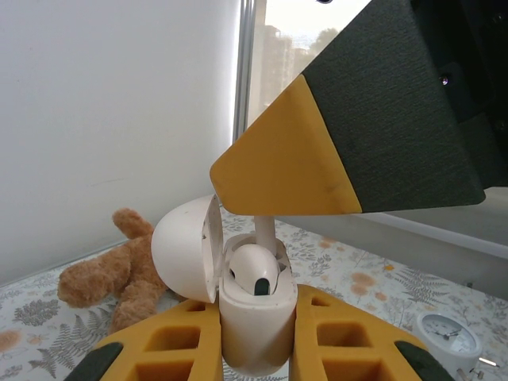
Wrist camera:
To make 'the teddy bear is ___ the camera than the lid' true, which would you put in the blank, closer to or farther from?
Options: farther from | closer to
farther from
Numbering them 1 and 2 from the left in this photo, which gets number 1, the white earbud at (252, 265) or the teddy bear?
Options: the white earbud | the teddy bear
the teddy bear
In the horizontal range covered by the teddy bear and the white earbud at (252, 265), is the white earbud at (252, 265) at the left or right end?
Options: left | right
right
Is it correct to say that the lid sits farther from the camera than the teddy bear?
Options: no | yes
no
